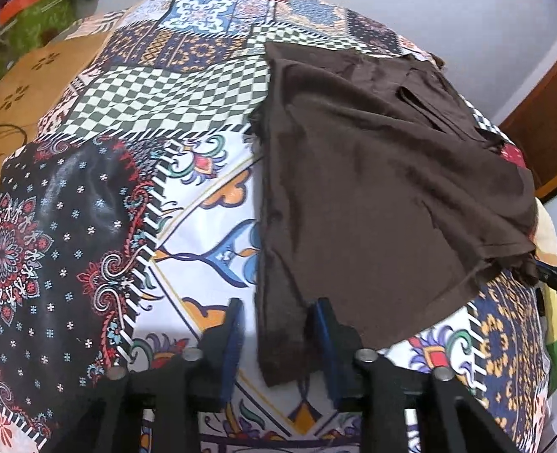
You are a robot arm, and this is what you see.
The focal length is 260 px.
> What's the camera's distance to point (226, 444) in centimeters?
It's roughly 8 centimeters from the lens.
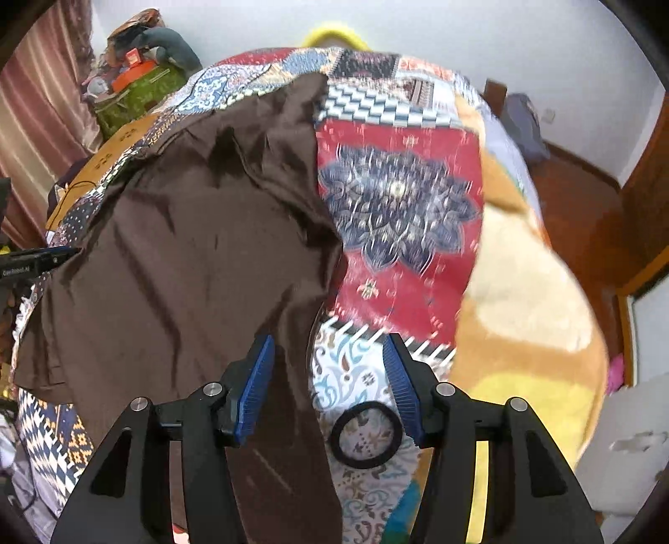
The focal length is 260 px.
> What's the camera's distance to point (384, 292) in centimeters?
It's roughly 17 centimeters from the lens.
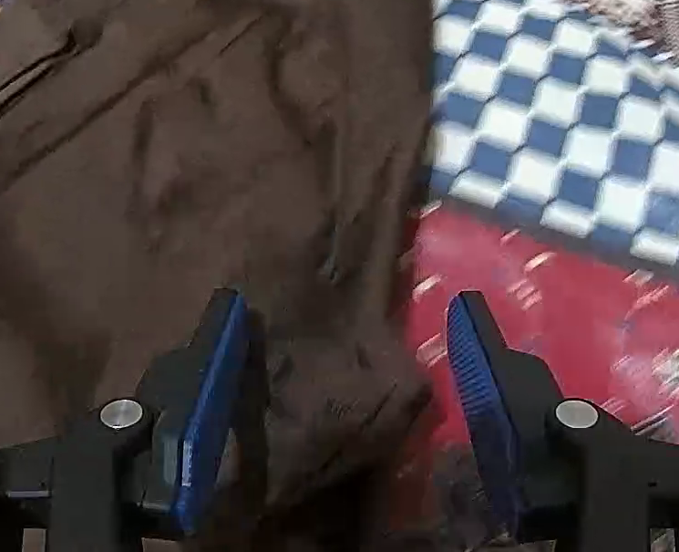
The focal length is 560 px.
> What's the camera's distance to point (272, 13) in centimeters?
It's roughly 20 centimeters from the lens.
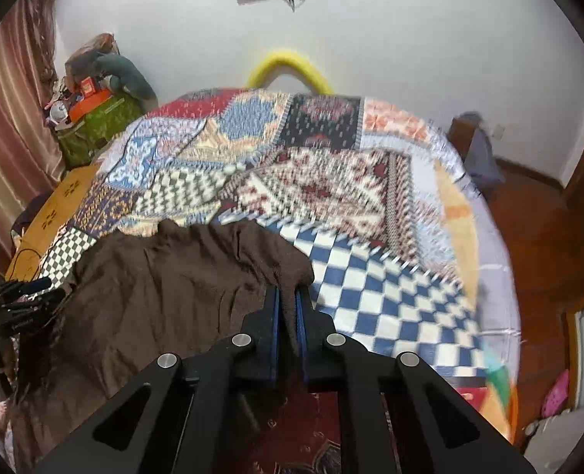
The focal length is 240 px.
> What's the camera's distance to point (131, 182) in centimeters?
It's roughly 41 centimeters from the lens.
